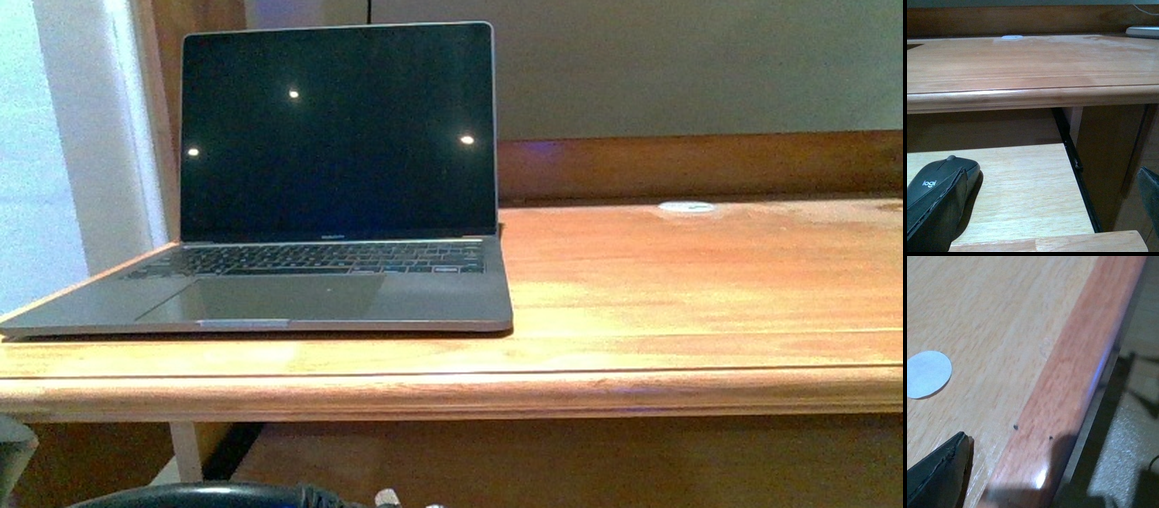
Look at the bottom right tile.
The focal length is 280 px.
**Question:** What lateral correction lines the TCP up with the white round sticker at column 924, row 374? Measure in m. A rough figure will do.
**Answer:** left: 0.07 m

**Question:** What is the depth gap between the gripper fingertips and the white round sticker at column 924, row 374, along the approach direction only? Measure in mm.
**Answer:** 35 mm

